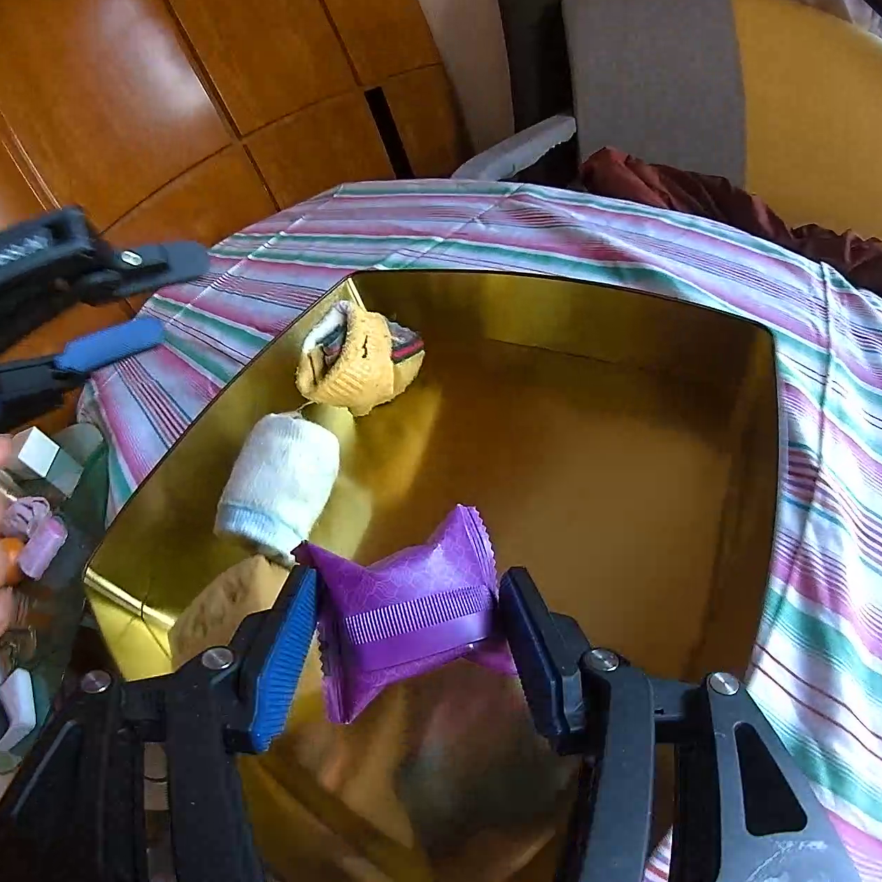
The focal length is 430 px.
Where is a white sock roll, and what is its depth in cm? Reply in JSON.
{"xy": [281, 484], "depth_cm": 18.8}
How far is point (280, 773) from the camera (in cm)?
14.6
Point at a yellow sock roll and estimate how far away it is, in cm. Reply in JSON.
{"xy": [358, 375], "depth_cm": 21.7}
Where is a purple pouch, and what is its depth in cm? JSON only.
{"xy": [410, 603], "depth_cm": 10.3}
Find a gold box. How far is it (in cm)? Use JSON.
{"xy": [767, 463], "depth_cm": 11.7}
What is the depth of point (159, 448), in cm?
32.0
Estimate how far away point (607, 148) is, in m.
0.363
